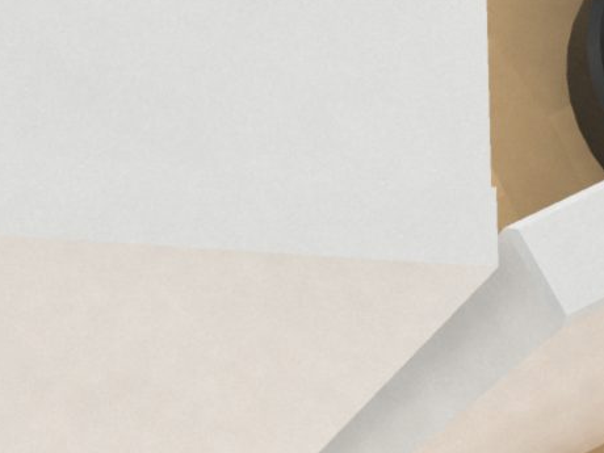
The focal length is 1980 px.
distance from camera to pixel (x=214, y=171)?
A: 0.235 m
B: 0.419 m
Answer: A
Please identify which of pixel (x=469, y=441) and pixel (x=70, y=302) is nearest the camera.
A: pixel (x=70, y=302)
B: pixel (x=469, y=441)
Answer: A
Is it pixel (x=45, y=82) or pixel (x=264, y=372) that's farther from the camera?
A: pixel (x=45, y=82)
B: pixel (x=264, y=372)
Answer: B
